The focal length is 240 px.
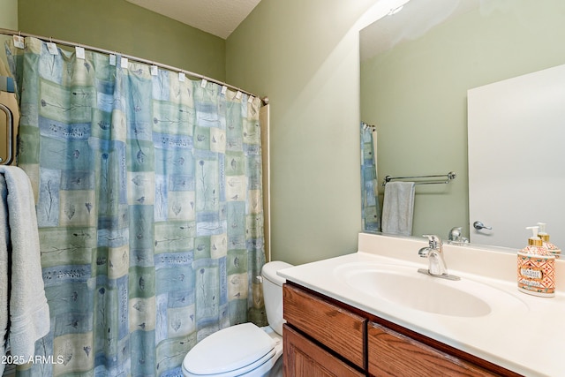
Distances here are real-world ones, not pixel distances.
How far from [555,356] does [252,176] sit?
161 centimetres

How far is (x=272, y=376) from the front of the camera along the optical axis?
1225 millimetres

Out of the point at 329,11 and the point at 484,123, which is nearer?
the point at 484,123

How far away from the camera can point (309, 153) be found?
1.49m

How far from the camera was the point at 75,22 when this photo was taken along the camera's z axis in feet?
5.66

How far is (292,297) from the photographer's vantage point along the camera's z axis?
2.91 ft

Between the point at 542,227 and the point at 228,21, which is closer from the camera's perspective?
the point at 542,227

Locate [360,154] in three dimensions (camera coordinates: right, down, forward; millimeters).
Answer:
(401, -177, 1240)

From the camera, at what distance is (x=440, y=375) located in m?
0.51

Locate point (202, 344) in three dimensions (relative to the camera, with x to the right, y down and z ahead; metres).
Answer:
(-0.40, 0.78, 1.21)

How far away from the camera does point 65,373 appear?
3.75 ft

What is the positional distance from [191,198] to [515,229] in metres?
1.51

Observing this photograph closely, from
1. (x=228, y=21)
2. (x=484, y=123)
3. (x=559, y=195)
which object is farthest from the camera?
(x=228, y=21)

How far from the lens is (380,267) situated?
3.24 feet

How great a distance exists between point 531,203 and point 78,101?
191 centimetres

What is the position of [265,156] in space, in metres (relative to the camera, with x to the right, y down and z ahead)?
(-0.13, -0.25, 1.87)

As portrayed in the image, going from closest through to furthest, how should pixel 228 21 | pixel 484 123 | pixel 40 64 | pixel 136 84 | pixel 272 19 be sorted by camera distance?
1. pixel 484 123
2. pixel 40 64
3. pixel 136 84
4. pixel 272 19
5. pixel 228 21

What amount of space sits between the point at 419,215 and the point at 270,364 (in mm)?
977

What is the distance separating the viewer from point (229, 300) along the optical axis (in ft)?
5.49

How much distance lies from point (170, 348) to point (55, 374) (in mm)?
502

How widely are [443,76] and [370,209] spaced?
646 millimetres

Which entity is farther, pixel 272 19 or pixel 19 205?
pixel 272 19

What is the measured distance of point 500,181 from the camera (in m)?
0.83
